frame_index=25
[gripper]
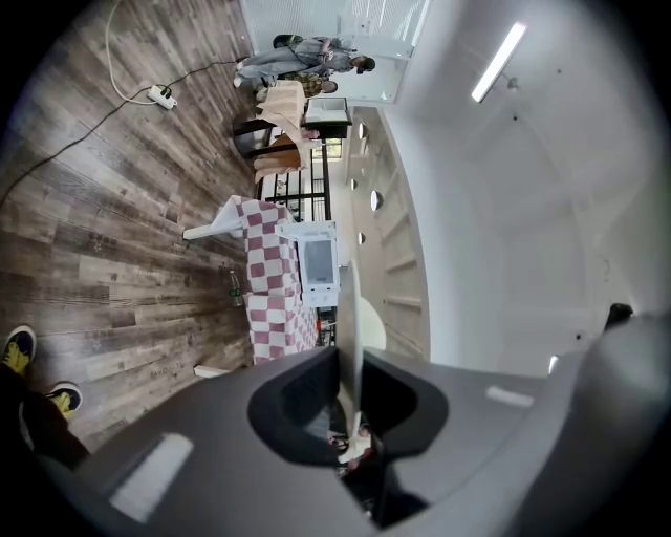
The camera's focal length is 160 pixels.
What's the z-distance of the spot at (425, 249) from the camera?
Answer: Roughly 1.93 meters.
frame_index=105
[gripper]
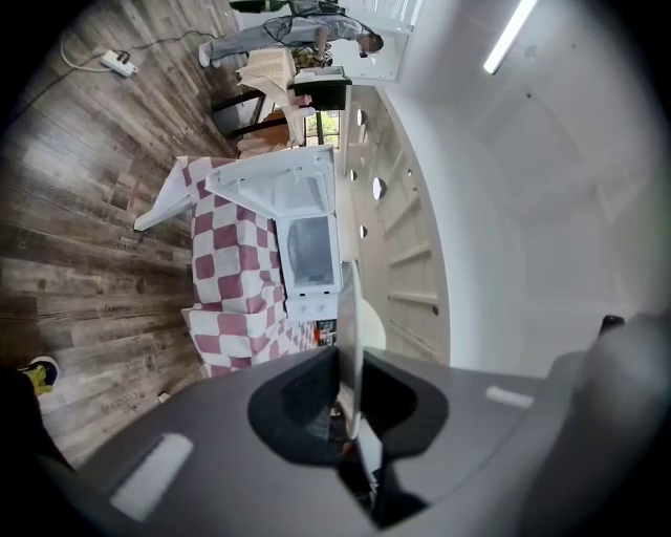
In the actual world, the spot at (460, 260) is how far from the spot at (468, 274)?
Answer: Roughly 0.19 meters.
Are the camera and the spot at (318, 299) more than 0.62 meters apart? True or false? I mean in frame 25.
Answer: True.
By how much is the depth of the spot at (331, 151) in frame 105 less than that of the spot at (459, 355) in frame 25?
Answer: 1.56 meters.
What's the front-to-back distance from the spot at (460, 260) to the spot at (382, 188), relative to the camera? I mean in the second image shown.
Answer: Roughly 1.69 meters.
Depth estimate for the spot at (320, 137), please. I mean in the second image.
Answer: Roughly 1.53 meters.
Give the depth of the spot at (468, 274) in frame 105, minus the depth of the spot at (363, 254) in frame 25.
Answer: -4.77 meters.
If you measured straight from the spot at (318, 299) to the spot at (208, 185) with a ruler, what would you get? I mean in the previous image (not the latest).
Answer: Roughly 1.32 meters.
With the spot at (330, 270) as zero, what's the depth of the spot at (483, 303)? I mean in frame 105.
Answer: Roughly 0.83 meters.
